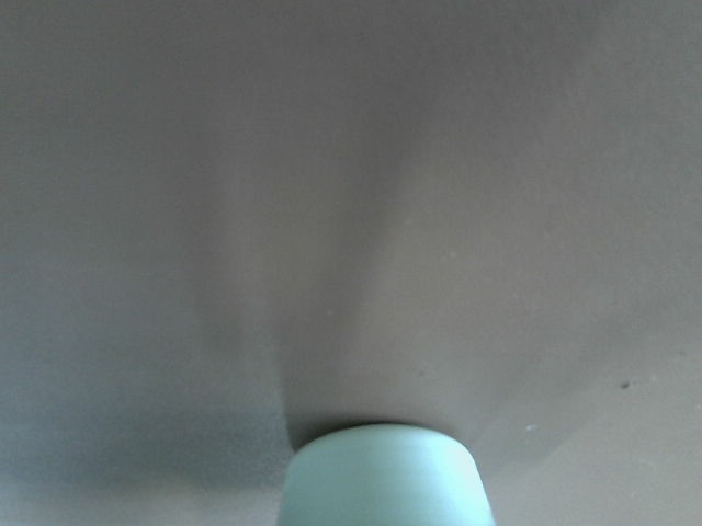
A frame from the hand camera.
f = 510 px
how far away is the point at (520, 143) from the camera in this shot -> Approx. 7.7 cm
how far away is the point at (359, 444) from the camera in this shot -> Approx. 13.0 cm
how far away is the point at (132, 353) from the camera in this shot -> Approx. 11.5 cm
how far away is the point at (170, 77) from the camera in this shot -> Approx. 6.8 cm
